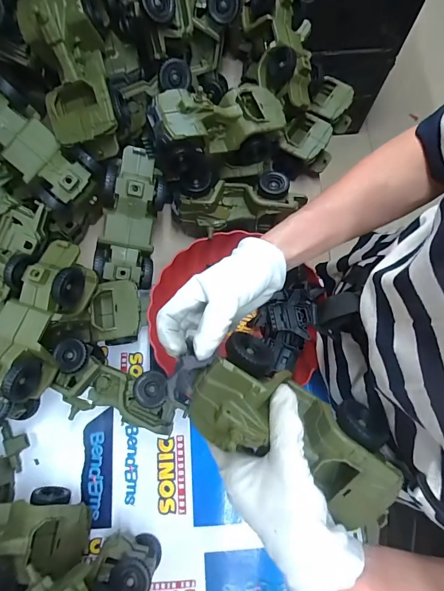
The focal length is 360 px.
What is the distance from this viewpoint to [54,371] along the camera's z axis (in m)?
0.42

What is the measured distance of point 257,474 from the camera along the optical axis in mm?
285

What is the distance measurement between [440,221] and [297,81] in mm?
372

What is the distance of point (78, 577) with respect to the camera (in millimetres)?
337

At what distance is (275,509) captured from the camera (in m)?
0.27

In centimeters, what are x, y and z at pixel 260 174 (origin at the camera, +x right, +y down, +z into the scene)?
(5.8, -18.0, 52.9)

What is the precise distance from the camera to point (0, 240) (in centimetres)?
42.6

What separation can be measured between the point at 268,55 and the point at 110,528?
2.211ft

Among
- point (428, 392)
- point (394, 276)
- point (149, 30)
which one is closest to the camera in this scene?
point (428, 392)

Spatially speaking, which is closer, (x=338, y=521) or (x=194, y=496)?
(x=338, y=521)

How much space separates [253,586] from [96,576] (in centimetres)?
19.3

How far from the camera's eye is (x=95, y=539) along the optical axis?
1.491 feet

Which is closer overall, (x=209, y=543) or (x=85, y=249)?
(x=209, y=543)

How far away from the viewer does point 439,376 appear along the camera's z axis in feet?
0.73

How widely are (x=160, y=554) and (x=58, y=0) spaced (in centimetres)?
65.6

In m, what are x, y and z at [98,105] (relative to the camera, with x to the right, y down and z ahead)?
(-0.141, -0.218, 0.407)

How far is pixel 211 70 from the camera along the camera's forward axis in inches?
21.19

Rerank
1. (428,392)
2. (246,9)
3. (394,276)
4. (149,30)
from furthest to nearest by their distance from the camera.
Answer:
1. (246,9)
2. (149,30)
3. (394,276)
4. (428,392)

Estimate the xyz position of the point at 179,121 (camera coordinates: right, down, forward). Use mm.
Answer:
(-52, -213, 435)

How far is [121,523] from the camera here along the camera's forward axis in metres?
0.46

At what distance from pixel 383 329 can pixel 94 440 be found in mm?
406

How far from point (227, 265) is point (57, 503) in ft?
1.15

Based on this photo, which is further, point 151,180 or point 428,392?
point 151,180
